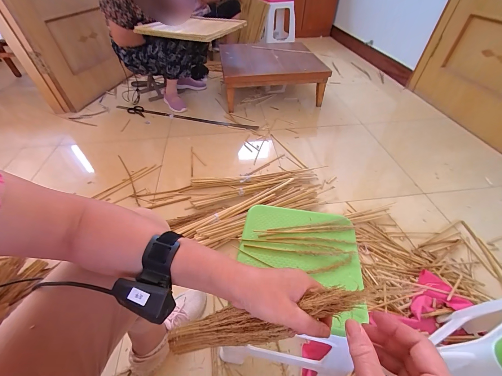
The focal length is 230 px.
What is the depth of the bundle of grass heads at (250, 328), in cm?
28.6
